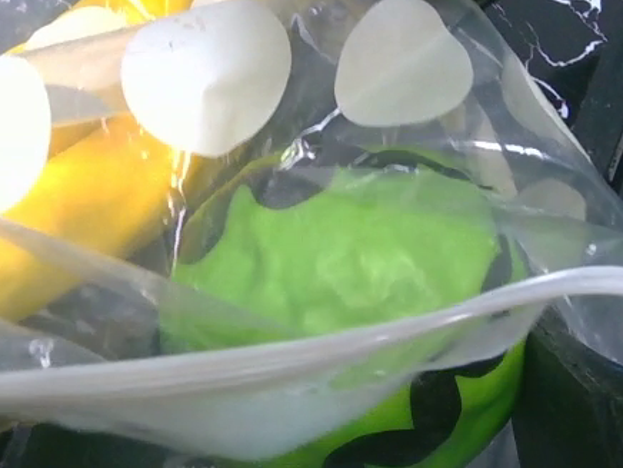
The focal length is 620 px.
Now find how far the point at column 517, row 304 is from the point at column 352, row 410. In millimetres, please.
32 mm
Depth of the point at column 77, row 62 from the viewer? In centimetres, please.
13.0 cm
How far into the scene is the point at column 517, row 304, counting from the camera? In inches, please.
3.9 in
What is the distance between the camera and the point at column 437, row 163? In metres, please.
0.116 m
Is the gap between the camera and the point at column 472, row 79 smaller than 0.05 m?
nope
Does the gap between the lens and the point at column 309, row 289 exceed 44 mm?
yep
